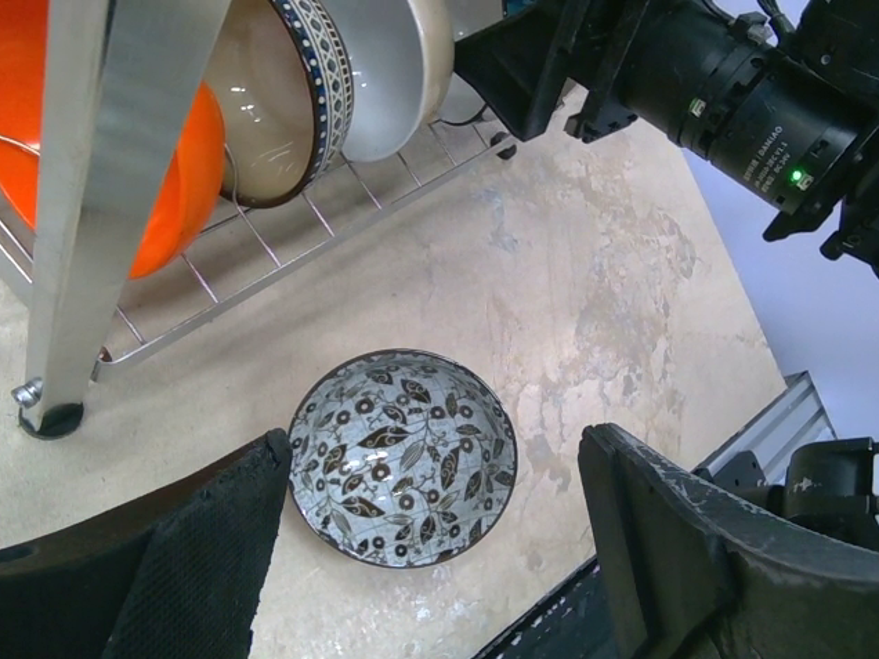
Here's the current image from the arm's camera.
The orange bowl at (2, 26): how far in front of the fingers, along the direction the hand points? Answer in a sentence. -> Along the tool axis, the orange bowl sits beyond the tool tip by 6.1 inches.
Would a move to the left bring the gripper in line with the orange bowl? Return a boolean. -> True
